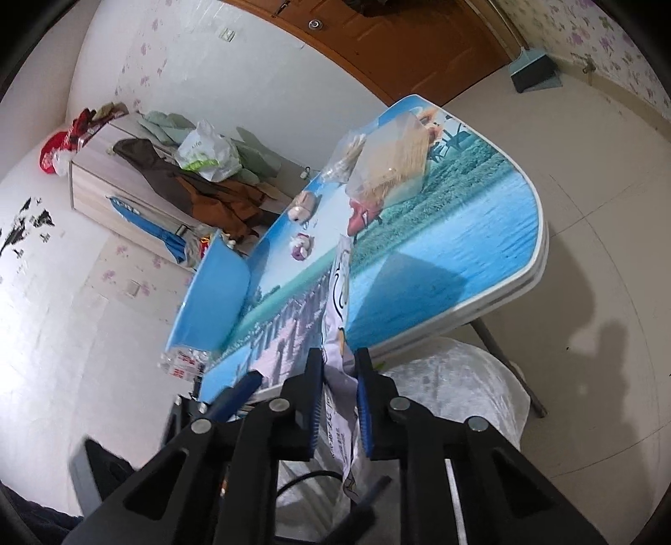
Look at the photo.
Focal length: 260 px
Checking: how far is the surface at (231, 186) from my camera right now?

About 1.215 metres.

Distance of the surface at (445, 201) from camera < 0.06 metres? Write 1 for yes and 0 for no.

0

which one closer to camera, the surface at (292, 418) or the surface at (517, 234)?

The surface at (292, 418).

What's the distance to the surface at (264, 450) from the camera position?

About 0.056 metres.

is the surface at (430, 97) further away than 1.9 metres from cam
Write 1 for yes and 0 for no.

0

